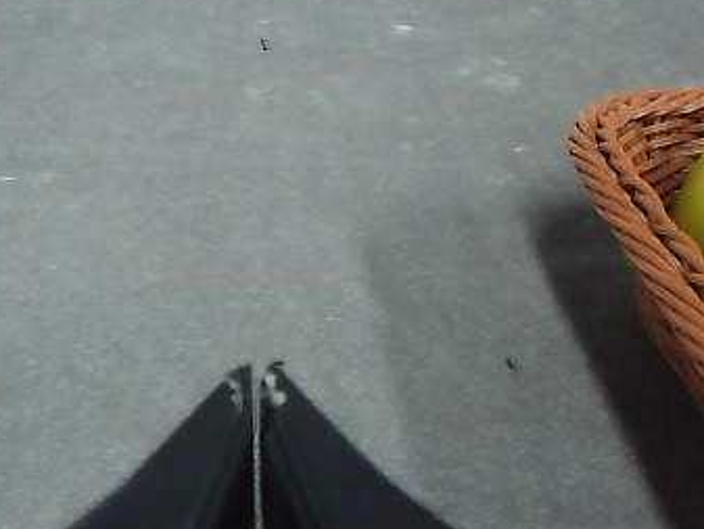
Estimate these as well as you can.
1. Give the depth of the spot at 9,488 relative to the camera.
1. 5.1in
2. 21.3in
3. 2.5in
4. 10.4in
4
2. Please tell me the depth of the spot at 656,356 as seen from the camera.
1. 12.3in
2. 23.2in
1
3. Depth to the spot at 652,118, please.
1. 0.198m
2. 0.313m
2
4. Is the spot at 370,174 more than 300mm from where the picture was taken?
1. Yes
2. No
1
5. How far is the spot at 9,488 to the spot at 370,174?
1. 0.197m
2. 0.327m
1
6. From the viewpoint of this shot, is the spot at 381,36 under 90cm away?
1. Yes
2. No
1
